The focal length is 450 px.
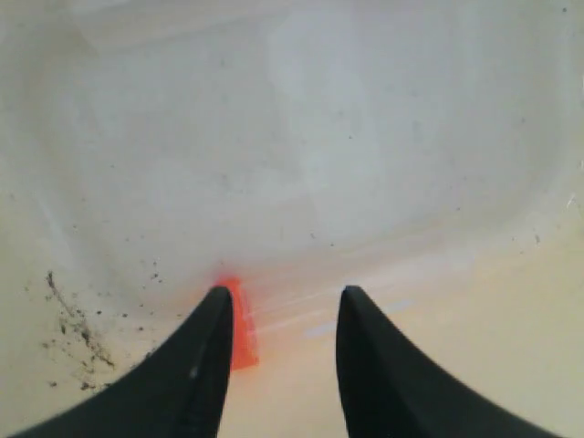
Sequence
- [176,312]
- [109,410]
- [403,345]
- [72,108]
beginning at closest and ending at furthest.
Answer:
1. [109,410]
2. [403,345]
3. [72,108]
4. [176,312]

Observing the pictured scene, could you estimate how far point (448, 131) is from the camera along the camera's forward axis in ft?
0.574

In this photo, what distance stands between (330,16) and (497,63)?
65 mm

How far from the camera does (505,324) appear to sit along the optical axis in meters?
0.213

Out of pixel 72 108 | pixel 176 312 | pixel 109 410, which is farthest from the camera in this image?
pixel 176 312

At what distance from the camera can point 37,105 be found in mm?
155

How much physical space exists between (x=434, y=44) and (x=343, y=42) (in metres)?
0.033

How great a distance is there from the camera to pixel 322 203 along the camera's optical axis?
18.1 centimetres

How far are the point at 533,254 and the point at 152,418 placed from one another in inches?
7.40

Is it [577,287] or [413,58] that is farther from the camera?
[577,287]

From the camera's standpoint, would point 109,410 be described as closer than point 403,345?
Yes

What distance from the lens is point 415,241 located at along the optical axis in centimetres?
19.2

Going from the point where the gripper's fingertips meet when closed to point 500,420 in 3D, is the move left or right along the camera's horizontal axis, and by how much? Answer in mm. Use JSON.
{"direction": "right", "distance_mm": 30}

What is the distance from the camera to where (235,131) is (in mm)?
166

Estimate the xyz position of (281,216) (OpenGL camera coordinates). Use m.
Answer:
(-0.004, -0.007, -0.181)

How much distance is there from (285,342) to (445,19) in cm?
14.8

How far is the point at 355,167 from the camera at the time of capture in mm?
177

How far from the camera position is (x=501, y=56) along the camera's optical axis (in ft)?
0.544

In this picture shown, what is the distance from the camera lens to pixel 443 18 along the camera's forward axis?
158 millimetres

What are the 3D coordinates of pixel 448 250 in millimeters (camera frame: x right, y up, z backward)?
(68, -22, -196)

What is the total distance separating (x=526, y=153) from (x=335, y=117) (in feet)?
0.263

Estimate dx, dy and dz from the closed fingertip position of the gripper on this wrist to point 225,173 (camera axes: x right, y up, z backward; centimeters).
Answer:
(-2.4, 4.2, -5.2)

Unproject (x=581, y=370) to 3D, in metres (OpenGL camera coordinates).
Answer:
(0.149, -0.088, -0.232)

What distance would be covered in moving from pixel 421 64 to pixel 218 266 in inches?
4.39

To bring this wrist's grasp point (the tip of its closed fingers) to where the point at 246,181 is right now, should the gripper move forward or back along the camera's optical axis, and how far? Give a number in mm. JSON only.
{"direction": "forward", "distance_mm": 54}

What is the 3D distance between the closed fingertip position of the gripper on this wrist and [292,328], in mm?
87
